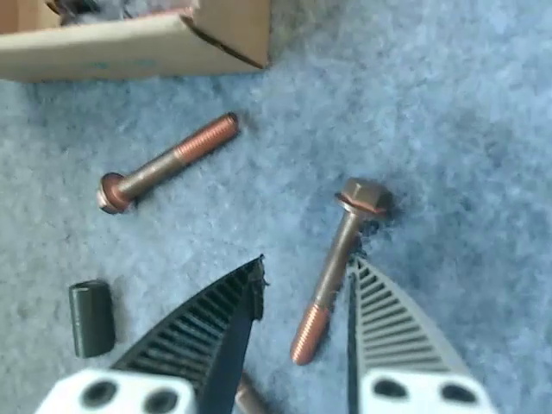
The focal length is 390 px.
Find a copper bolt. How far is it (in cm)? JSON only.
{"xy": [335, 262], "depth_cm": 13.9}
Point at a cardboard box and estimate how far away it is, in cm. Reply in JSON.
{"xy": [129, 47], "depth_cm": 12.6}
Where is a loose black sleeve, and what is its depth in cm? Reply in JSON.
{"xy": [91, 316], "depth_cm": 18.7}
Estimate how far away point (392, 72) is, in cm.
13.3
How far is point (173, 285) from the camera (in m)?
0.180
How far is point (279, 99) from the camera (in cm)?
15.1
